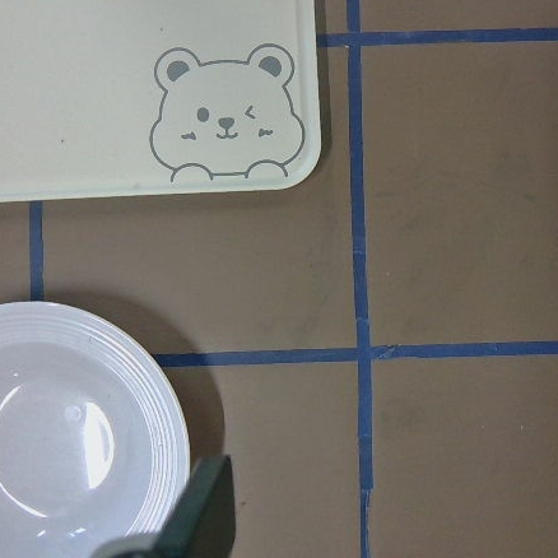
Question: Looking at this frame, should the TCP go left to align with the plate at pixel x=73, y=455?
Answer: yes

Question: Depth estimate for the plate at pixel x=73, y=455, please. (Unit: centimeters) Answer in a sentence.
Answer: The plate at pixel x=73, y=455 is at a depth of 44.4 cm.

